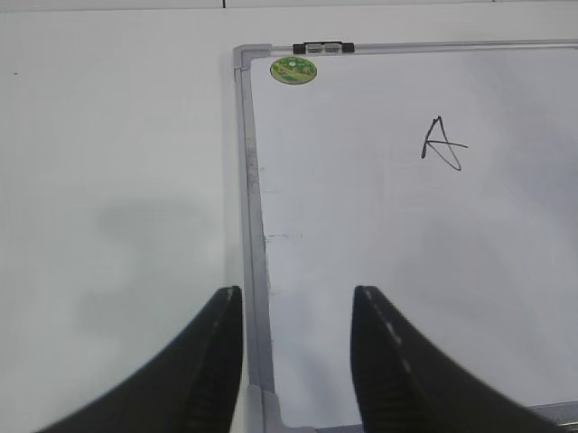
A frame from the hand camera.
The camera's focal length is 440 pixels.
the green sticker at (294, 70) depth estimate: 20.9 in
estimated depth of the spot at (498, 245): 14.8 in
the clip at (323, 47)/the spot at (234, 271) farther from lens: the clip at (323, 47)
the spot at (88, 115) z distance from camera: 18.8 in
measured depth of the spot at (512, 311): 13.3 in
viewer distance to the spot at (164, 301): 13.4 in
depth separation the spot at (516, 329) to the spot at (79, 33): 10.0 in
